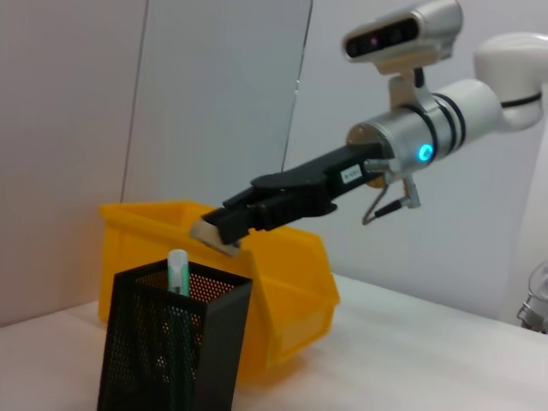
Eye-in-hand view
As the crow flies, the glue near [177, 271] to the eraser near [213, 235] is 0.048 m.
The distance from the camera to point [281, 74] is 0.852 m.
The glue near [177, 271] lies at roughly 0.384 m from the camera.
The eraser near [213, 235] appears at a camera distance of 0.358 m.
